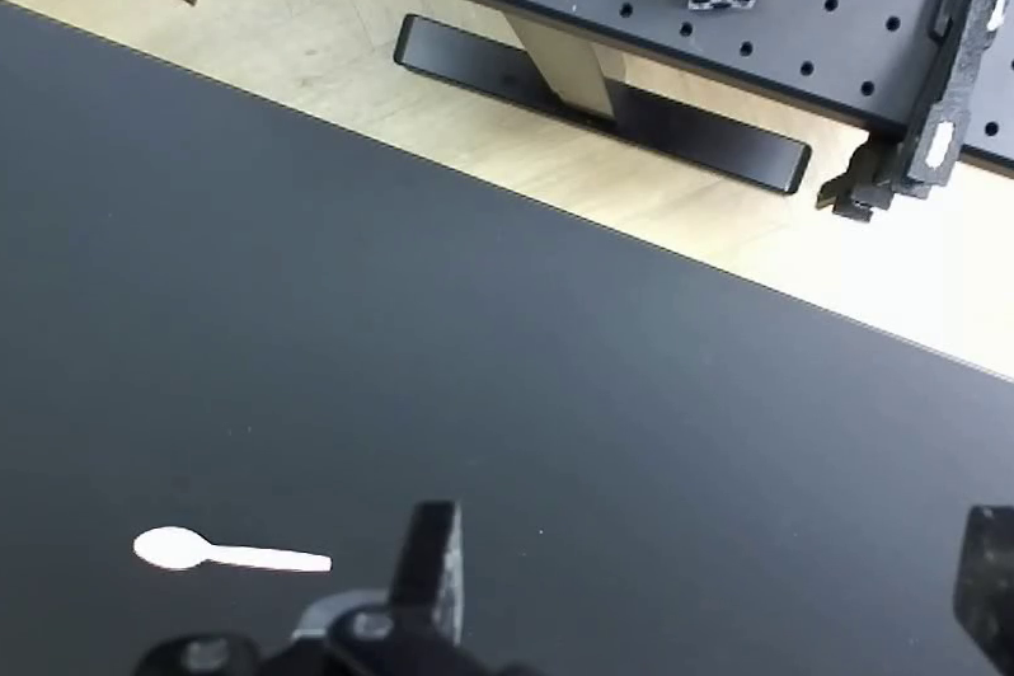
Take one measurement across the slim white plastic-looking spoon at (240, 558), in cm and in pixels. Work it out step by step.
Physical size ≈ 14.1 cm
Edges: (134, 541), (313, 571)
Apparent size = sqrt((313 - 134)^2 + (571 - 541)^2) = 181 px
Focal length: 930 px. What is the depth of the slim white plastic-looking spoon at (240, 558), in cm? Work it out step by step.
Distance = focal length * physical size / apparent size = 930 * 14.1 / 181 = 72.4 cm
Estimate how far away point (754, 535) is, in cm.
64.8
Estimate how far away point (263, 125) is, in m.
0.646
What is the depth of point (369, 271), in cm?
65.4
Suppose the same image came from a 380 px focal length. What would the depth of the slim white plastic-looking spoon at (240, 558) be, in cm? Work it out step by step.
Distance = focal length * physical size / apparent size = 380 * 14.1 / 181 = 29.6 cm
